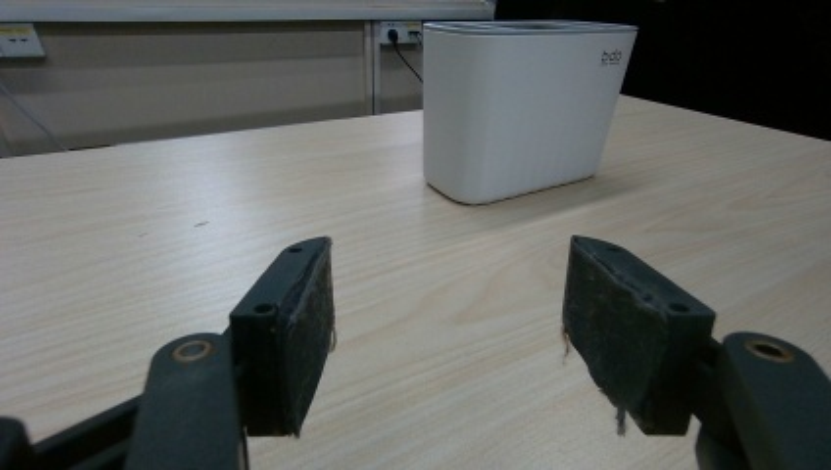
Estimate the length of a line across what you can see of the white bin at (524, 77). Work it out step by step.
Real size: about 14.1 cm
Edges: (424, 112), (612, 112)
Size in the image = 612 - 424 = 188 px
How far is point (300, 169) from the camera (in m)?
0.351
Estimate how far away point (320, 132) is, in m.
0.443
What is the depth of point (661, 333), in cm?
6.8
